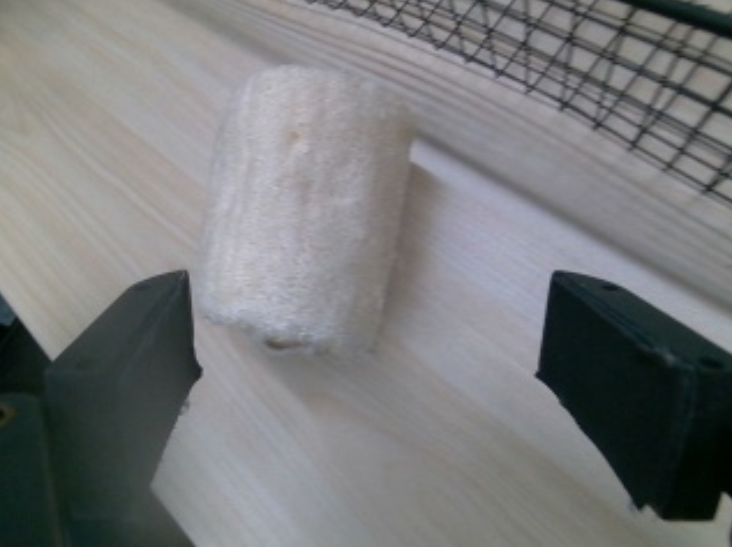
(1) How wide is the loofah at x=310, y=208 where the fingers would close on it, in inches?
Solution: about 2.4 inches
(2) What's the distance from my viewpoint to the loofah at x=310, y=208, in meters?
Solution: about 0.141 meters
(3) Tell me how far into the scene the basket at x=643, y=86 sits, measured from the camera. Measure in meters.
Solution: about 0.168 meters
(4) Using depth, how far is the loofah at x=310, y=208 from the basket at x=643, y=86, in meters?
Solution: about 0.123 meters
